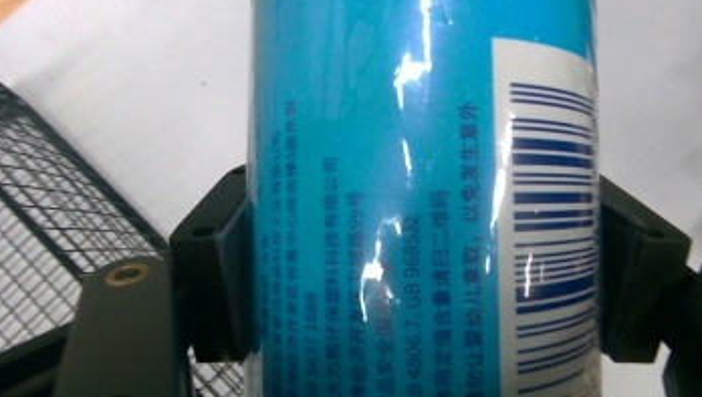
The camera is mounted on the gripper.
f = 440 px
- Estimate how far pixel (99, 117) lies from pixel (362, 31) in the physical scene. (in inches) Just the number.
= 11
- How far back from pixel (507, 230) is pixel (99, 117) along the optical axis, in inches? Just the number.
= 9
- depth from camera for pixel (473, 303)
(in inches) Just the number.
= 2
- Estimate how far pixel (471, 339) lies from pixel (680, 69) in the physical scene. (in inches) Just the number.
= 13
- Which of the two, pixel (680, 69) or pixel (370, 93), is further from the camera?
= pixel (680, 69)
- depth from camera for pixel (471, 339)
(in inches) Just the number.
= 2
